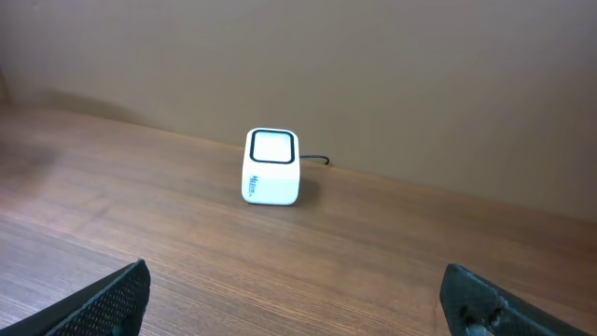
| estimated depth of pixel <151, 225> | 41 cm |
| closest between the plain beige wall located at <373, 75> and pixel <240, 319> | Pixel <240, 319> |
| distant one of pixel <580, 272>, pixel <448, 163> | Pixel <448, 163> |
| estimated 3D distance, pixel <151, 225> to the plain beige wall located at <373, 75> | 44 cm |
